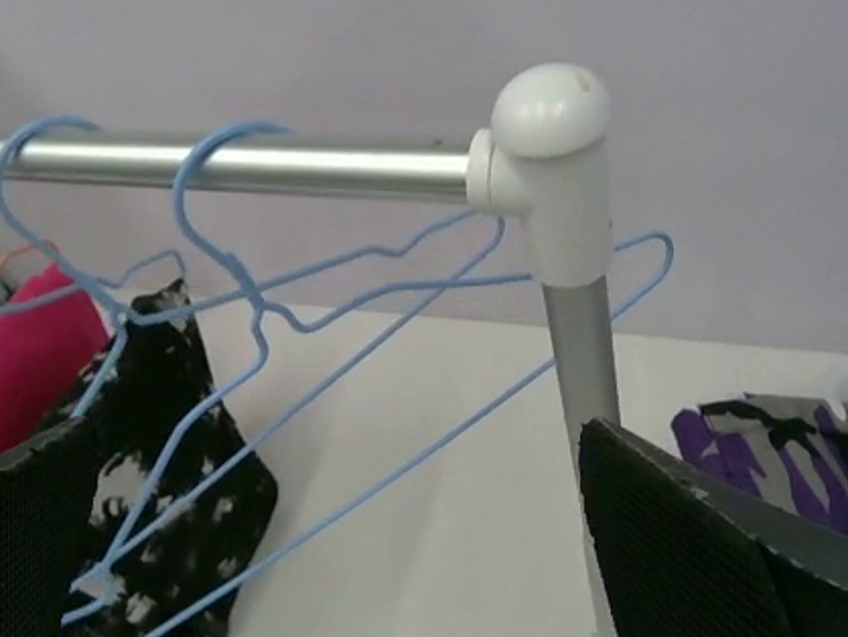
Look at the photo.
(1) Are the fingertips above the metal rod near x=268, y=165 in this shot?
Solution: No.
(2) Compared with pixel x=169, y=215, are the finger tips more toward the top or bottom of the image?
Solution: The finger tips are closer to the bottom edge than pixel x=169, y=215.
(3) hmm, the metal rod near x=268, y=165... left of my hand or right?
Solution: Left!
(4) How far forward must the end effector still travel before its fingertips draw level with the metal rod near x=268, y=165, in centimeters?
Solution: 11.9 cm from the fingertips.
